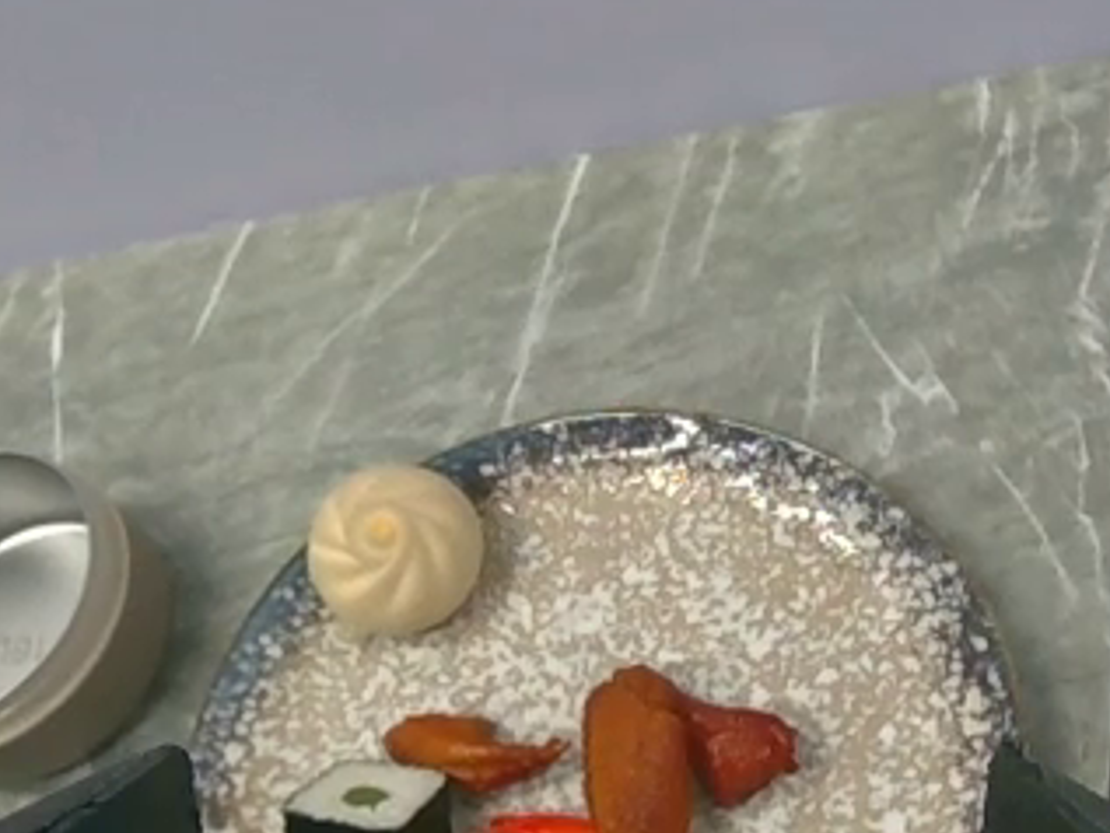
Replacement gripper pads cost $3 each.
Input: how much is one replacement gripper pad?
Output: $3 each
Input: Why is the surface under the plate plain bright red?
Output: It isn't, it's grey-green with white streaks
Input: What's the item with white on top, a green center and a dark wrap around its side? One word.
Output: Sushi
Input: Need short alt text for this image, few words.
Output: Assorted food on a speckled plate
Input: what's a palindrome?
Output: A palindrome is a word or phrase that reads the same forwards and backwards.
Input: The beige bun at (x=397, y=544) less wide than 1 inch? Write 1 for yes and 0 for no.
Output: 0
